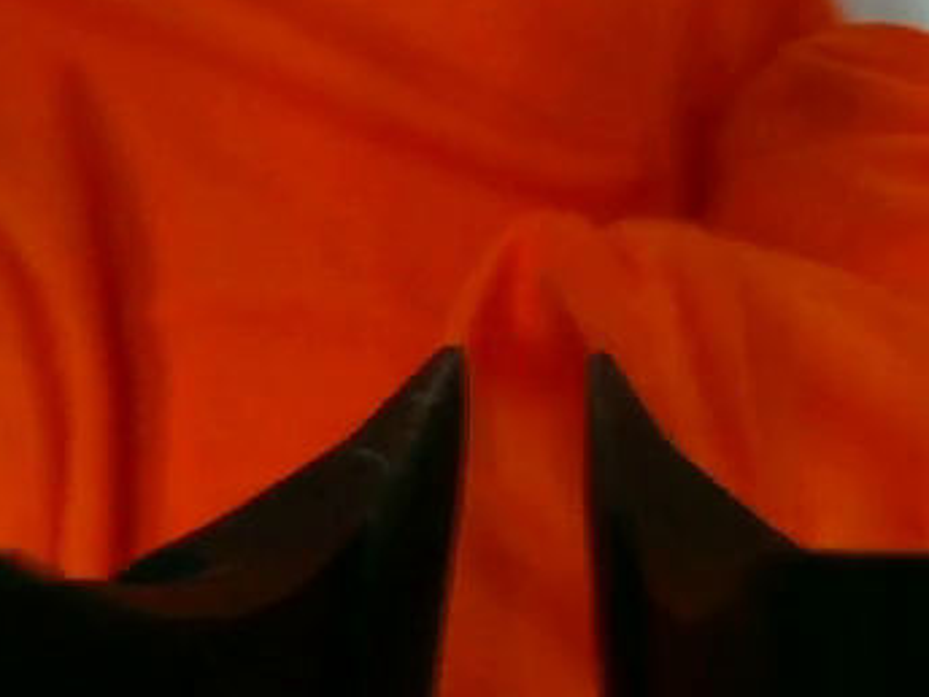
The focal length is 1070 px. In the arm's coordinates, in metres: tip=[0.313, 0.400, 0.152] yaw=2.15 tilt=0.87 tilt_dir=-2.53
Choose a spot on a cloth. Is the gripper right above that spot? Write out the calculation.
Cloth: at (249, 117)
Where the gripper would land: (541, 319)
Offset right in the image ≈ -0.079 m
Offset up in the image ≈ 0.051 m
Image right, in the arm's axes = (cos(yaw), sin(yaw)) = (cos(2.15), sin(2.15)) = (-0.547, 0.837)
Image up, in the arm's axes = (-sin(yaw), cos(yaw)) = (-0.837, -0.547)
Move = offset right · image right + offset up · image up = -0.079 · (-0.547, 0.837) + 0.051 · (-0.837, -0.547) = (0.001, -0.094) m
Target = tip + move = (0.313, 0.400) + (0.001, -0.094) = (0.314, 0.306) m
Length of the move = √(0.001² + (-0.094)²) = 0.094 m
Lined up (within 0.02 m)? 0.094 ≥ 0.02, so no
